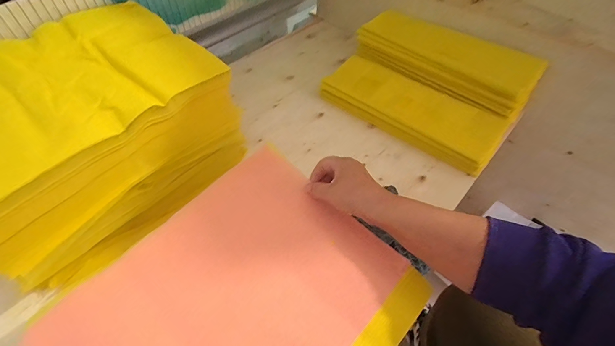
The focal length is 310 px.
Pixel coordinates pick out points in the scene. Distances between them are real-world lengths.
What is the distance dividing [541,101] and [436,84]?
239mm

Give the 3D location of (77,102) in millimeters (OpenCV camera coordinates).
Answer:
(-284, -88, 381)

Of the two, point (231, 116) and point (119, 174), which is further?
point (231, 116)

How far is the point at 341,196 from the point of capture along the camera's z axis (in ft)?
1.240

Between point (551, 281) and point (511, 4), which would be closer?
point (551, 281)

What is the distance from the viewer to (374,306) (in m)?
0.341

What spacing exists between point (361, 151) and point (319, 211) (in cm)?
23.1

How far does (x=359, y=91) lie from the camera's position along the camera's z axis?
2.089 feet

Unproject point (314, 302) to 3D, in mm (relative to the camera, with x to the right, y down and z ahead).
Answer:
(7, 146, 347)

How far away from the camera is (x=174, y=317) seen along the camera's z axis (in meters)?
0.337

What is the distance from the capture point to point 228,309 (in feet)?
1.131

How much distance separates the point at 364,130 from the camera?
2.106ft

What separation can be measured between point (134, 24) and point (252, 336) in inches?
19.30

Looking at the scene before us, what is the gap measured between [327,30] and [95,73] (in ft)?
2.169

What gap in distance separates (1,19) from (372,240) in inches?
24.38

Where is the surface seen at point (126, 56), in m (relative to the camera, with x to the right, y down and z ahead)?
(-0.256, -0.164, 0.436)

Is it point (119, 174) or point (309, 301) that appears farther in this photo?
point (119, 174)

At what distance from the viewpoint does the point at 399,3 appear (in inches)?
30.92

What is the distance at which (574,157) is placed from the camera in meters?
0.691

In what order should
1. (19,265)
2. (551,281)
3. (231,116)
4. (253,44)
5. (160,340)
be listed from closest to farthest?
(551,281), (160,340), (19,265), (231,116), (253,44)

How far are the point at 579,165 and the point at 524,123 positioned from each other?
14.8cm

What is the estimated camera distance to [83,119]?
0.367 meters

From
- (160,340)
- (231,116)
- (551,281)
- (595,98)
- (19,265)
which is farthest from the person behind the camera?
(595,98)
